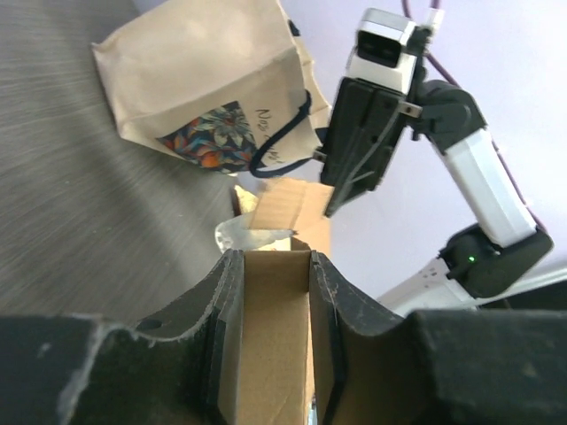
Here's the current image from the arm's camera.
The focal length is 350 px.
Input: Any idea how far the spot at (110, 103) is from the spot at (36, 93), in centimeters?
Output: 10 centimeters
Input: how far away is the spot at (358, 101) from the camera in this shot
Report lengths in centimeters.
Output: 31 centimeters
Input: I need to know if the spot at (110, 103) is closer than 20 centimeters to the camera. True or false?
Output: false
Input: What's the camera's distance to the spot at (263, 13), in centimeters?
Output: 45 centimeters
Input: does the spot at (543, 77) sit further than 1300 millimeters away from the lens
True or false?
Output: false
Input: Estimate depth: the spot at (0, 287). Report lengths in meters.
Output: 0.26 meters
